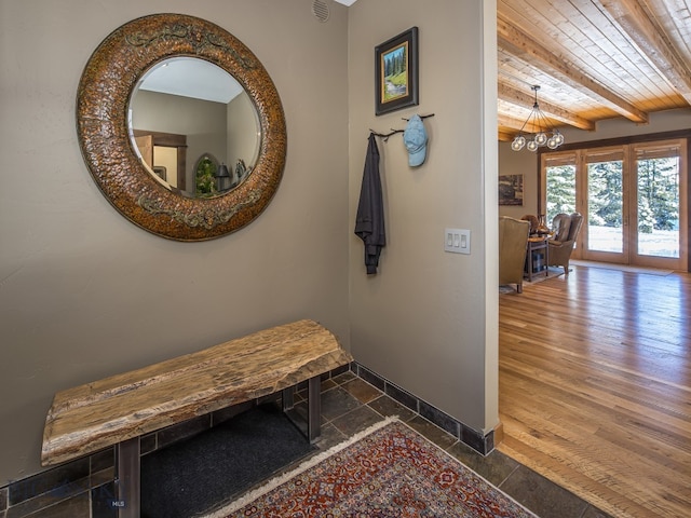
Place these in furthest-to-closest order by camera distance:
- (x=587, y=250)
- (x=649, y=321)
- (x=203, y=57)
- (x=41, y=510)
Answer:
(x=587, y=250), (x=649, y=321), (x=203, y=57), (x=41, y=510)

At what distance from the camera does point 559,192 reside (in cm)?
809

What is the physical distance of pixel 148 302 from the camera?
75.3 inches

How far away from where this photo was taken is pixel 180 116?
6.42 ft

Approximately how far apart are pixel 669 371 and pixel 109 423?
3.54m

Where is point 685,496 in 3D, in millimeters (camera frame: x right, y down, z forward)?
(1453, 1019, 1586)

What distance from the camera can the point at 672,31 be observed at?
3629 millimetres

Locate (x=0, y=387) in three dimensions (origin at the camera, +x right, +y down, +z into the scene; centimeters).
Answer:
(-148, 55, 159)

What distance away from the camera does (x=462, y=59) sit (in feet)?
6.11

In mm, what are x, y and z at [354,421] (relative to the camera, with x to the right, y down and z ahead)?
(54, 957, 2182)

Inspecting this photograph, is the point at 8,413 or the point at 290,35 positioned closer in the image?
the point at 8,413

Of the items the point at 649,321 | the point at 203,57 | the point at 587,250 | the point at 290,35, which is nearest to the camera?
the point at 203,57

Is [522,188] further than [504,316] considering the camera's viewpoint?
Yes

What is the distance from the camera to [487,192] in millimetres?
1820

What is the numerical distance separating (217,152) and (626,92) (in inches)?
243

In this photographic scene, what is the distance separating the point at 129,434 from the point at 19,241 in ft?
3.17

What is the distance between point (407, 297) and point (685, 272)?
687cm

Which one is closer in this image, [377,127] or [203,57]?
[203,57]

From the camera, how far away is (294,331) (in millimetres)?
2180

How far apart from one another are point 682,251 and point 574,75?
4342 mm

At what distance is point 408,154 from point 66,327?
1.96 metres

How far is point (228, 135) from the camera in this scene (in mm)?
2102

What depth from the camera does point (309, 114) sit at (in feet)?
7.96
